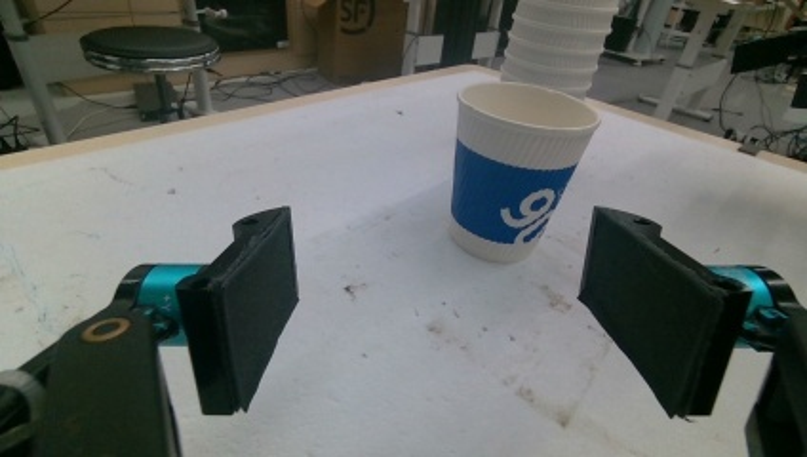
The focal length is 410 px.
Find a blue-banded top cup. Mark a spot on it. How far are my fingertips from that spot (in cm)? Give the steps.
Where the fingertips would meet: at (438, 255), depth ~ 11.4 cm
Blue-banded top cup: at (528, 126), depth ~ 20.3 cm
Forward = object depth - fingertip depth = 20.3 - 11.4 = 8.9 cm
Right of the fingertips ~ 5.2 cm
Down from the fingertips ~ -5.8 cm
Distance = sqrt(forward**2 + right**2 + down**2) = sqrt(8.9**2 + 5.2**2 + (-5.8)**2) = 11.8 cm
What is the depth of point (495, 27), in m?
2.77
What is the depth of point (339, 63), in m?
2.54
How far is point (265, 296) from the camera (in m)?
0.09
